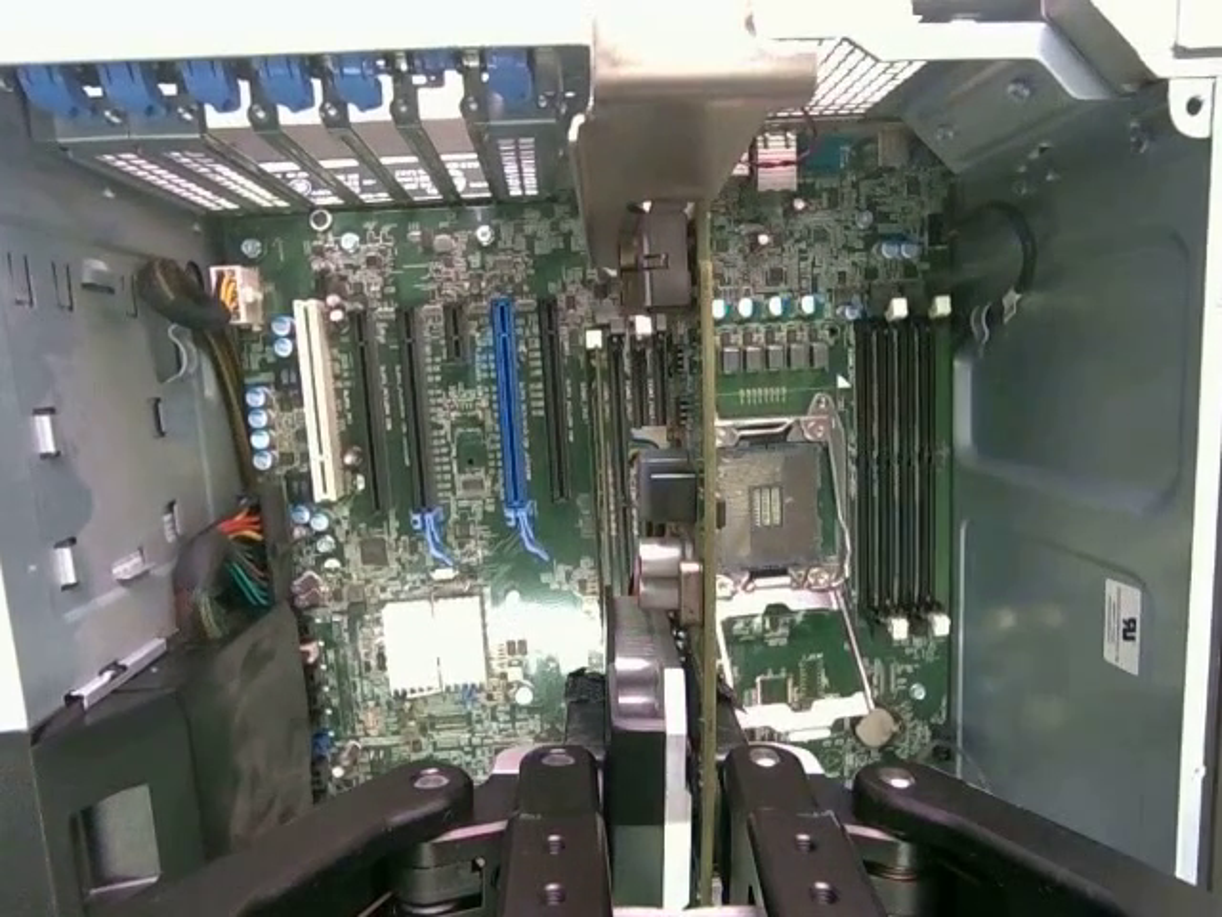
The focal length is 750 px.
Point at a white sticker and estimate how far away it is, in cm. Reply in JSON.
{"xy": [1121, 627], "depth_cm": 24.6}
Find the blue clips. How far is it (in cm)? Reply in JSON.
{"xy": [285, 86], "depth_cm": 20.4}
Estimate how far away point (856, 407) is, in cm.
35.0
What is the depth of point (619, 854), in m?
0.111
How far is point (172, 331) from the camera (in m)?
0.277
